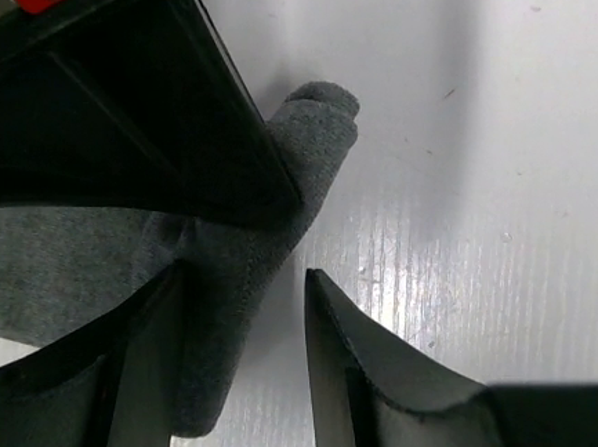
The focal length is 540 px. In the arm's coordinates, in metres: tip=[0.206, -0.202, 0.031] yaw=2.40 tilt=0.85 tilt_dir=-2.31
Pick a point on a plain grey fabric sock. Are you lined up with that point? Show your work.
Plain grey fabric sock: at (15, 273)
Spot straight below the gripper: (245, 278)
Error right in the picture ≈ -0.075 m
Error up in the picture ≈ -0.002 m
Picture right, in the arm's axes = (cos(yaw), sin(yaw)) = (cos(2.40), sin(2.40)) = (-0.737, 0.675)
Picture up, in the arm's axes = (-sin(yaw), cos(yaw)) = (-0.675, -0.737)
Move = error right × picture right + error up × picture up = -0.075 × (-0.737, 0.675) + (-0.002) × (-0.675, -0.737) = (0.057, -0.049) m
New position = tip + move = (0.206, -0.202) + (0.057, -0.049) = (0.263, -0.251) m
Distance to move = √(0.057² + (-0.049)²) = 0.075 m
Lined up (within 0.02 m)? 0.075 ≥ 0.02, so no
